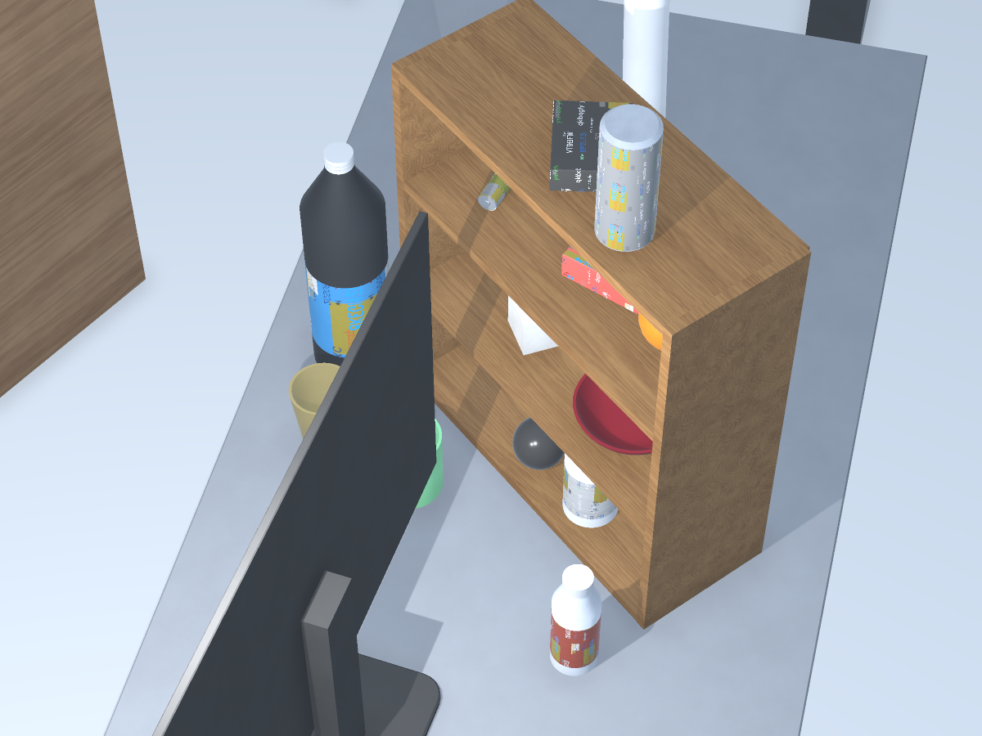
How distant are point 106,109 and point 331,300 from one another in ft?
3.629

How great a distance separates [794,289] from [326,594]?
1.603 feet

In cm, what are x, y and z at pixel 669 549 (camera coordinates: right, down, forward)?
(17.3, 17.6, 216.1)

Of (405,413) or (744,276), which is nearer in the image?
(744,276)

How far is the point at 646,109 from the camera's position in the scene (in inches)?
73.46

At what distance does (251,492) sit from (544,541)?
12.34 inches

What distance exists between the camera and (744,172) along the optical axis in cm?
264.4

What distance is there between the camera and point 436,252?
7.606 feet

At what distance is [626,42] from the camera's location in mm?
2190

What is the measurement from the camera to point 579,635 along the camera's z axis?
7.068 ft

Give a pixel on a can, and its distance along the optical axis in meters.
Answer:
[628, 177], 1.868 meters

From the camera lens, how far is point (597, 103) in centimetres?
202.2

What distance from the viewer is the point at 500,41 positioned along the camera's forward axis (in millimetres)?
2113

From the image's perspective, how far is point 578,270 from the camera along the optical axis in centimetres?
210.6

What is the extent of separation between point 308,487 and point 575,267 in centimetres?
39.8

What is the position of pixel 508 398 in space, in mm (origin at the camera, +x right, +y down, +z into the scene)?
(19, 33, 2416)

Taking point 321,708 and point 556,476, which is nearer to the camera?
point 321,708
